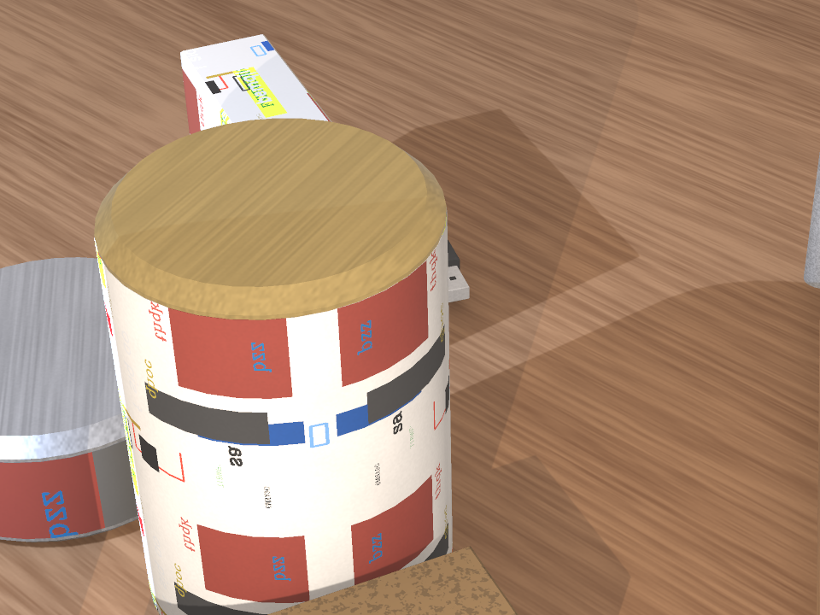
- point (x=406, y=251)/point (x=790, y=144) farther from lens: Point (x=790, y=144)
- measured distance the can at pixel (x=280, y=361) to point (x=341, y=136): 0.064 meters
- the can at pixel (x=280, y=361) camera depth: 0.342 meters
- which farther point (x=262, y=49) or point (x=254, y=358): Point (x=262, y=49)
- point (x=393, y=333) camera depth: 0.351 meters
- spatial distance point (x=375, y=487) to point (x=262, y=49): 0.178 meters
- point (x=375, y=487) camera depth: 0.370 meters
